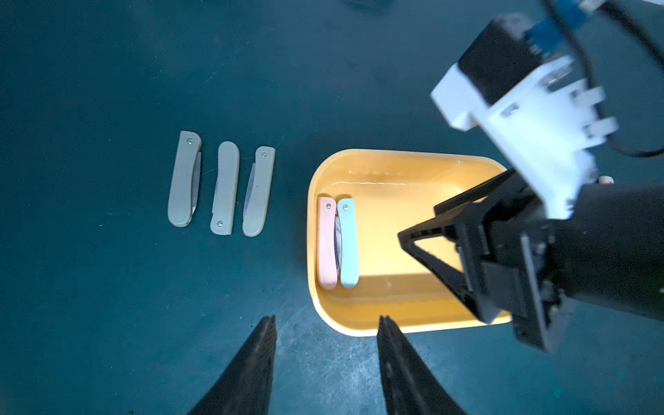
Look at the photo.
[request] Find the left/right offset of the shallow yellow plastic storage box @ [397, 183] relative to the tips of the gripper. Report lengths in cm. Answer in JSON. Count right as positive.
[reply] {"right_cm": 8.8}
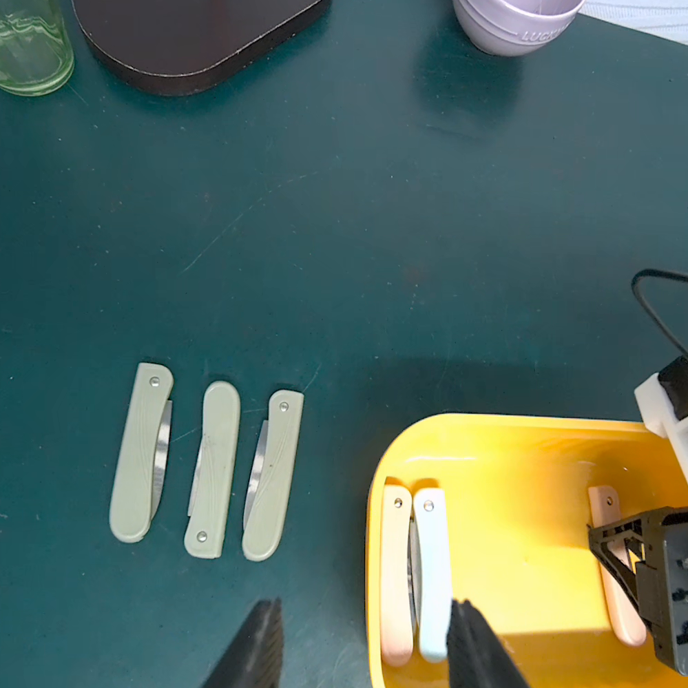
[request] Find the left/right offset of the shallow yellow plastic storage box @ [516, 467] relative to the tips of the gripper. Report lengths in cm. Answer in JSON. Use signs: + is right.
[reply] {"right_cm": 10.2}
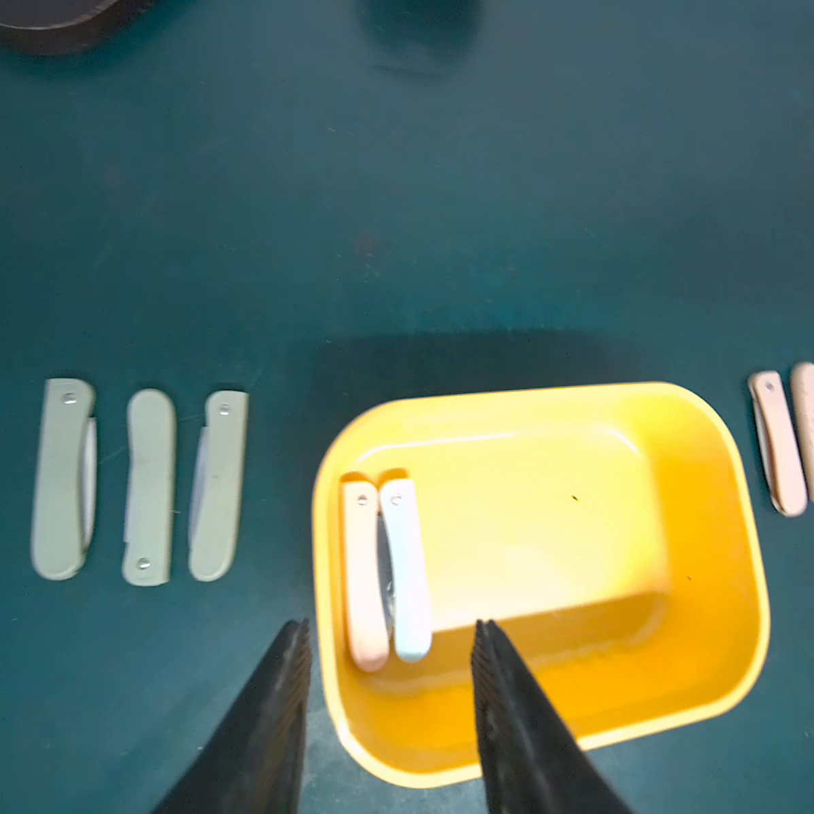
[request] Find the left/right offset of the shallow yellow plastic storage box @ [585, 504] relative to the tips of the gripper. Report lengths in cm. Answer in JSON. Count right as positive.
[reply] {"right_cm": 12.4}
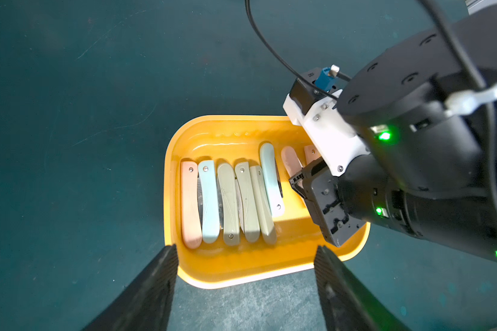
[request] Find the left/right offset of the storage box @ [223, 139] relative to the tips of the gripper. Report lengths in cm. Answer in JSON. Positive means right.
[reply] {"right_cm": -3.3}
